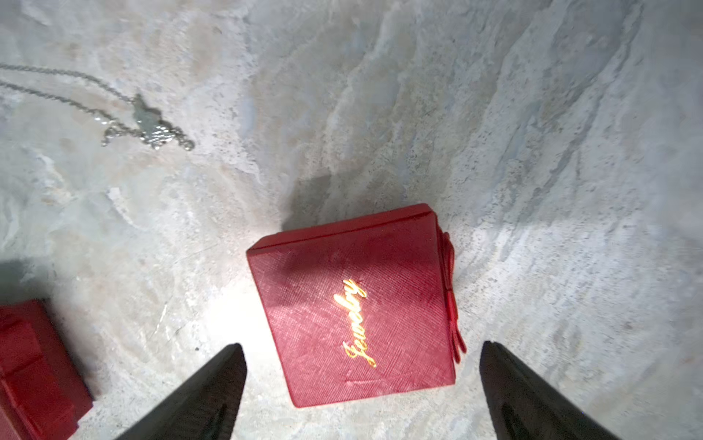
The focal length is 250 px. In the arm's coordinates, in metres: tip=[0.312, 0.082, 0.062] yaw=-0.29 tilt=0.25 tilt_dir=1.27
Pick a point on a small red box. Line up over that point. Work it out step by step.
Small red box: at (352, 280)
Spot straight below the gripper: (359, 319)
Gap right in the image ≈ -0.004 m
Gap up in the image ≈ 0.019 m
Image right, in the arm's axes = (cos(yaw), sin(yaw)) = (cos(-0.29), sin(-0.29)) = (0.958, -0.286)
Image up, in the arm's axes = (-sin(yaw), cos(yaw)) = (0.286, 0.958)
Move = gap right * image right + gap up * image up = -0.004 * (0.958, -0.286) + 0.019 * (0.286, 0.958) = (0.002, 0.019) m
Target = tip + move = (0.312, 0.082) + (0.002, 0.019) = (0.314, 0.101) m
Distance to move = sqrt(0.002^2 + 0.019^2) = 0.019 m
Lined up to begin with (within 0.02 m)? 0.019 < 0.02, so yes
